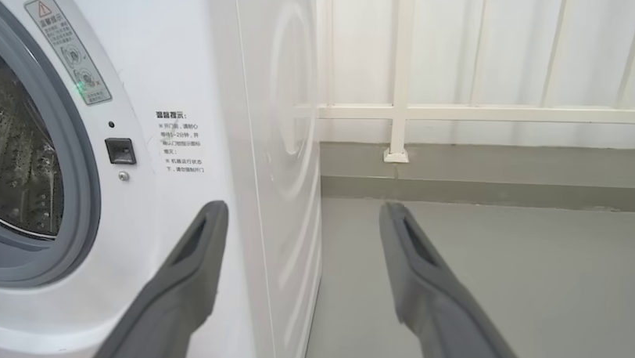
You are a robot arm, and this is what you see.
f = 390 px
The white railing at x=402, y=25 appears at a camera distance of 93 centimetres.
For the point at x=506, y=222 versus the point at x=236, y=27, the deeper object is the point at x=506, y=222.
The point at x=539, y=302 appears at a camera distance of 77 centimetres.
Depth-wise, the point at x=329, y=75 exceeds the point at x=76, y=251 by 70 centimetres.
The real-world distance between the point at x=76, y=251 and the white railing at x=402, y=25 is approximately 85 centimetres.
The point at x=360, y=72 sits 107 centimetres from the camera.
